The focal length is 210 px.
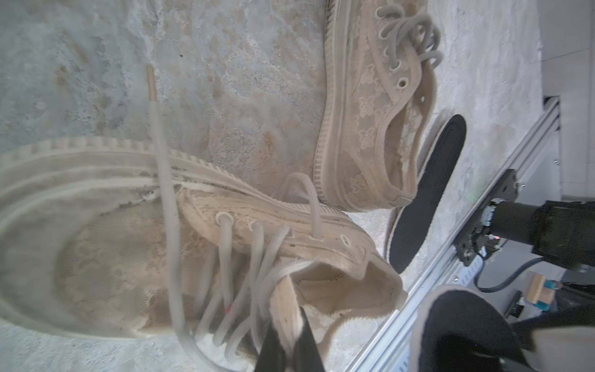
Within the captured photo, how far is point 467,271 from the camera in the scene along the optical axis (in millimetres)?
407

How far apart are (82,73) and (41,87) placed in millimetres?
24

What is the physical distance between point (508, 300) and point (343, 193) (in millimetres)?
646

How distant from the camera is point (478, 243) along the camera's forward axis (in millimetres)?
382

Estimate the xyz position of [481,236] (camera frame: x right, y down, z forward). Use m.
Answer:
(0.356, 0.071, 0.381)

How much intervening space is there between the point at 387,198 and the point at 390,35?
116mm

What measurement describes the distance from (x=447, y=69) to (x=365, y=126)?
0.771ft

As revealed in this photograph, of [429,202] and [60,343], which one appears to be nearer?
[60,343]

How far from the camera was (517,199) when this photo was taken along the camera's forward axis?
420 mm

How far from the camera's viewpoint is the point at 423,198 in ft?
1.012

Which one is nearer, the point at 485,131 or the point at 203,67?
the point at 203,67

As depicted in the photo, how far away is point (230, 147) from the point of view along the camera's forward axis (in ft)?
0.613

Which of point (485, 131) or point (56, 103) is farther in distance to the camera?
point (485, 131)

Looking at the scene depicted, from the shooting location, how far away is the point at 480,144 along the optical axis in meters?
0.361

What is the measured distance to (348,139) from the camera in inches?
6.97

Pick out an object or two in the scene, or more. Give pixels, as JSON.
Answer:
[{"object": "beige lace-up shoe", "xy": [225, 206]}]

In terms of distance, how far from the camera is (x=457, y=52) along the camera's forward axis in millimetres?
296

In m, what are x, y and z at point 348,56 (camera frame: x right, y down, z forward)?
(0.051, -0.110, 0.175)
